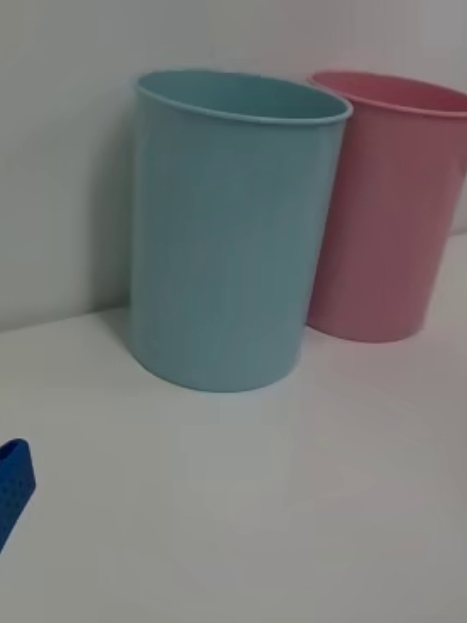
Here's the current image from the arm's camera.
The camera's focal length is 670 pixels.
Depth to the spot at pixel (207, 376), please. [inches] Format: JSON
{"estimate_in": 20.5}
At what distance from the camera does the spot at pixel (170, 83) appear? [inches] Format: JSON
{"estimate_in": 21.2}
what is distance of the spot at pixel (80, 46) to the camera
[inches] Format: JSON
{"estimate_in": 19.8}
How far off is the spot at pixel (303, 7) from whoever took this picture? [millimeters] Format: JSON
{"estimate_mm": 591}
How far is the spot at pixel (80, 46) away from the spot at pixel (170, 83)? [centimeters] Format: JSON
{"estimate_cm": 7.5}
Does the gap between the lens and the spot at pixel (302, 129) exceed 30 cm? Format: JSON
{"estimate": true}
